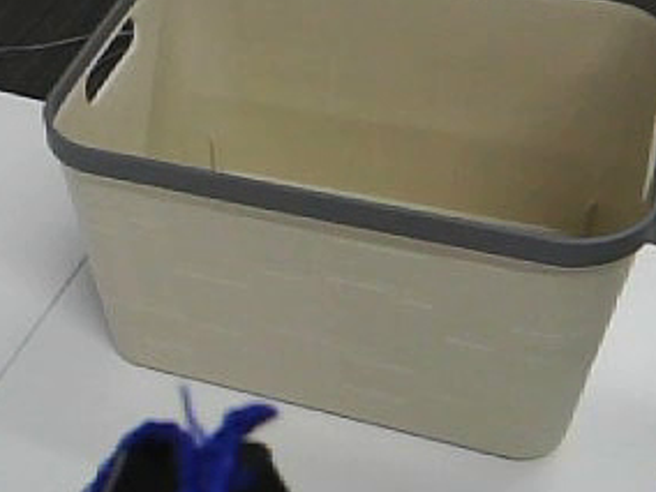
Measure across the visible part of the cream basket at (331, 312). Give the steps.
Real size ≈ 35.6 cm
Edge pixels: (47, 100), (643, 240)
Size in the image = √((643 - 47)² + (240 - 100)²) = 612 px
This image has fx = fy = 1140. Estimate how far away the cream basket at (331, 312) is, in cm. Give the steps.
Distance = focal length · real size / size in the image = 1140 · 35.6 / 612 = 66.3 cm
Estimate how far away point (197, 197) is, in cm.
66.0
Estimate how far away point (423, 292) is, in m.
0.645
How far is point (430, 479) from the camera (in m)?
0.721
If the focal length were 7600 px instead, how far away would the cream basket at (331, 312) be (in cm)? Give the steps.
Distance = focal length · real size / size in the image = 7600 · 35.6 / 612 = 442.1 cm
